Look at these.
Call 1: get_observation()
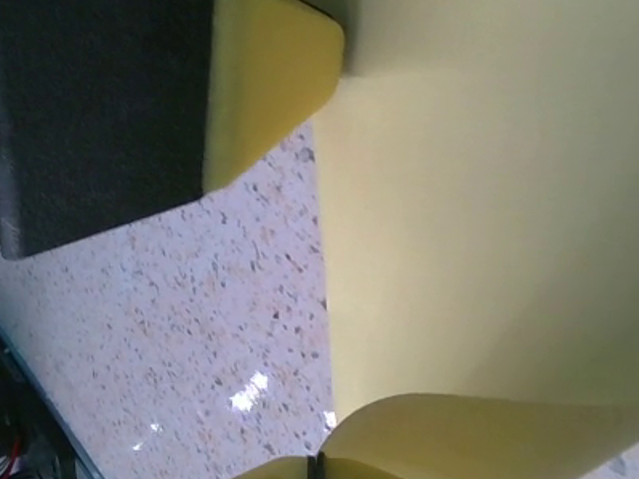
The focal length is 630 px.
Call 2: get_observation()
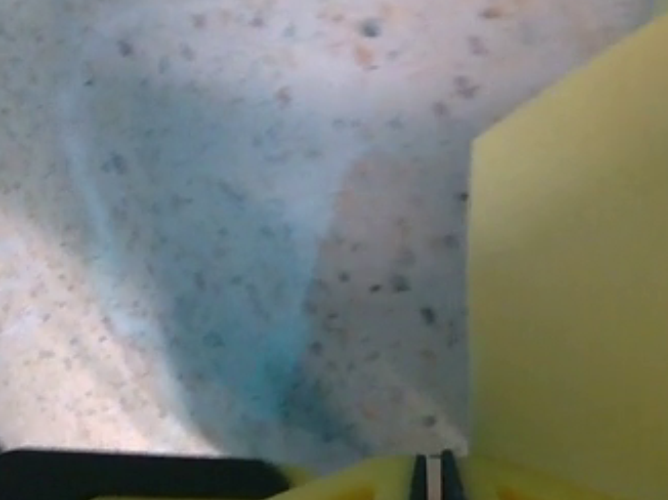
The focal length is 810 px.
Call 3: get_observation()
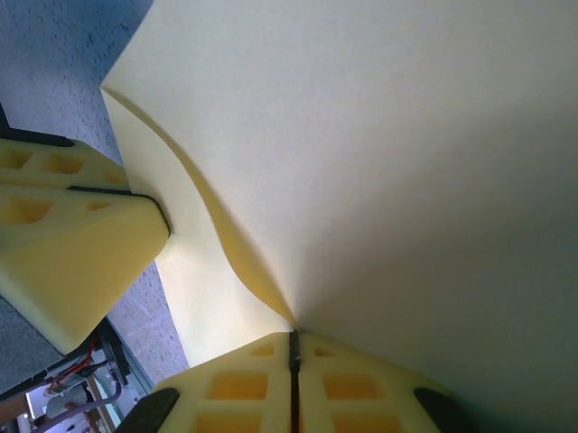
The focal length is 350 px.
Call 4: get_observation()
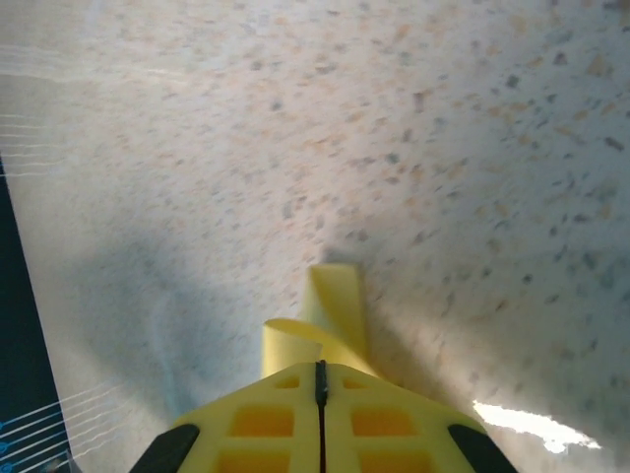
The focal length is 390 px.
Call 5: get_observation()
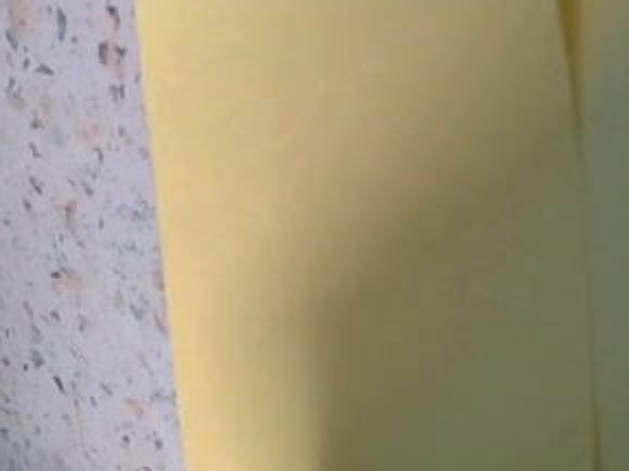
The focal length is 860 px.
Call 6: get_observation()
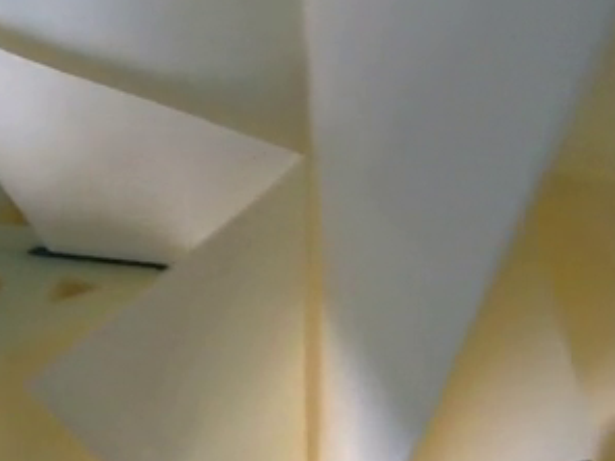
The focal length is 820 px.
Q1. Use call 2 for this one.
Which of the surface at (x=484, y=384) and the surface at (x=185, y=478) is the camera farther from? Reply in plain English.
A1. Of the surface at (x=484, y=384) and the surface at (x=185, y=478), the one farther from the camera is the surface at (x=185, y=478).

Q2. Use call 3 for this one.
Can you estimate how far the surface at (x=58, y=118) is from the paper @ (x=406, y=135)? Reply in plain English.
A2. In the real scene, the paper @ (x=406, y=135) and the surface at (x=58, y=118) are separated by 27.3 cm, point to point.

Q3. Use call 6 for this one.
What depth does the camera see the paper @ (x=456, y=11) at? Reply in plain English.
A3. The paper @ (x=456, y=11) appears at a camera distance of 6.6 cm.

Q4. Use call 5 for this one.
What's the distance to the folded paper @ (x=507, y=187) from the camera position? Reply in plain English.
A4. Seen from the camera, the folded paper @ (x=507, y=187) lies at a depth of 6.5 cm.

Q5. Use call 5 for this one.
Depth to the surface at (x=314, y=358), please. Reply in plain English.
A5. The surface at (x=314, y=358) appears at a camera distance of 8.4 cm.

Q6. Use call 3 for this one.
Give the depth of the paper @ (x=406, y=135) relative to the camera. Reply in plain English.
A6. Seen from the camera, the paper @ (x=406, y=135) lies at a depth of 5.1 cm.

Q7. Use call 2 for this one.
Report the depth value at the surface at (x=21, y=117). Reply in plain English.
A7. From the lens, the surface at (x=21, y=117) is about 19.2 cm away.

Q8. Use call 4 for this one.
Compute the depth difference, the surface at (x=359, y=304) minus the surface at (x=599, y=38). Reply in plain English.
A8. Seen from the camera, the surface at (x=359, y=304) lies further off than the surface at (x=599, y=38) by about 5.0 cm.

